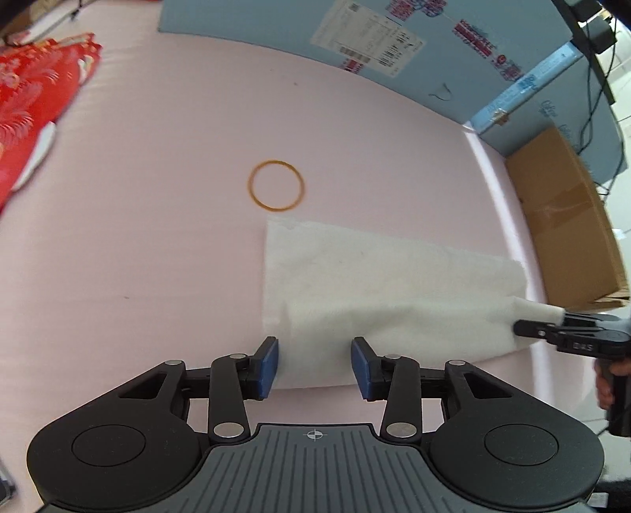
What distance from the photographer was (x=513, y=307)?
10.61 inches

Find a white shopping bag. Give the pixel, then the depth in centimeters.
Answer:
(374, 284), 21.6 centimeters

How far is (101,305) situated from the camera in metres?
0.133

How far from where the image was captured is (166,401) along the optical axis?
0.068 m

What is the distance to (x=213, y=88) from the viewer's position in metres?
0.214

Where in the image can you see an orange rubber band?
(277,185)

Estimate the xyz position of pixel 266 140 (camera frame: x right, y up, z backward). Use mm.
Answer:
(-41, 106, -219)

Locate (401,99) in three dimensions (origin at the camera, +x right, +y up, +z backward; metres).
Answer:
(0.118, 0.242, -0.350)

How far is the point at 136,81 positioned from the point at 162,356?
0.227 m

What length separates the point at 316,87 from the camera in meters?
0.273

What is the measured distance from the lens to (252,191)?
199mm

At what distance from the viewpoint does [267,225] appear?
0.638 ft

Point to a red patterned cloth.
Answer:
(31, 99)

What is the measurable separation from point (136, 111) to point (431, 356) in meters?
0.295

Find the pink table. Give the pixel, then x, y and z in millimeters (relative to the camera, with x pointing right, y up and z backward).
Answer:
(137, 236), at (-108, 22, -153)

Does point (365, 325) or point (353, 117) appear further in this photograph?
point (353, 117)

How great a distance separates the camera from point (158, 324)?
5.72 inches

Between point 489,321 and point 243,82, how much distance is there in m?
0.329

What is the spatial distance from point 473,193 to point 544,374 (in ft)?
0.943

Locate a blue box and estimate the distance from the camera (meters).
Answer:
[355, 47], 0.281 meters

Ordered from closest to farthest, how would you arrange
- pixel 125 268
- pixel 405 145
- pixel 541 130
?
pixel 125 268, pixel 405 145, pixel 541 130

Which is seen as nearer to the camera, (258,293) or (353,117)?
(258,293)
